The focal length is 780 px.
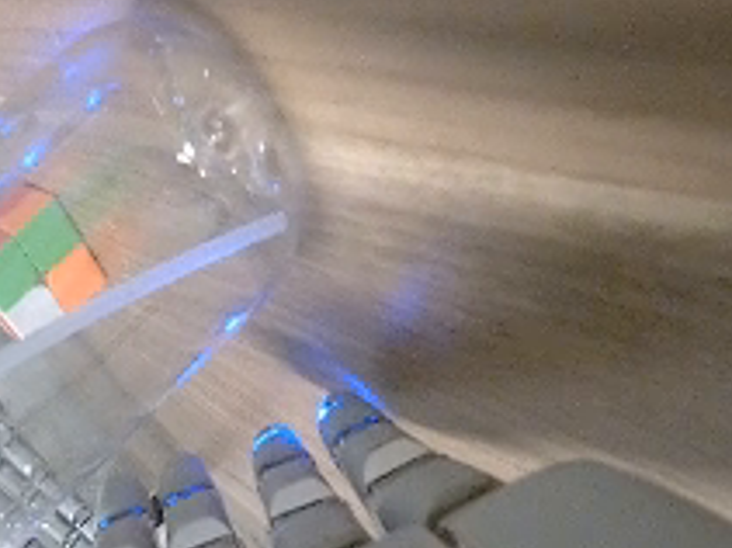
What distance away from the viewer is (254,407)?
1.021 feet

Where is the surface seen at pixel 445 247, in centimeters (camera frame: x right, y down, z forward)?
(1.2, -0.3, 14.9)

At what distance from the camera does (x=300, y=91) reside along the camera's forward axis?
0.494 feet

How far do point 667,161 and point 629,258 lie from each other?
17 mm

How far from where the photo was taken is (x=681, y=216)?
0.363ft

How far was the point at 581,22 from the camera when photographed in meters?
0.103

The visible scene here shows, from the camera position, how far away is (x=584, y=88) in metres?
0.108

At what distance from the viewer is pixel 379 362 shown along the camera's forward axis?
0.652 ft

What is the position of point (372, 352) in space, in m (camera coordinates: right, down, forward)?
(0.000, 0.018, 0.198)

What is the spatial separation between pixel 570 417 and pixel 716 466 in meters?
0.027

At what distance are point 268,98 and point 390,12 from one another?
1.46 inches

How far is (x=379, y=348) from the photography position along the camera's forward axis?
194mm

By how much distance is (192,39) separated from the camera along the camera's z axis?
146mm

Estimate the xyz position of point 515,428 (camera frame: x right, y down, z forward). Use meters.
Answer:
(0.029, 0.031, 0.172)

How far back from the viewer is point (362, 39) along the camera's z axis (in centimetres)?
13.1
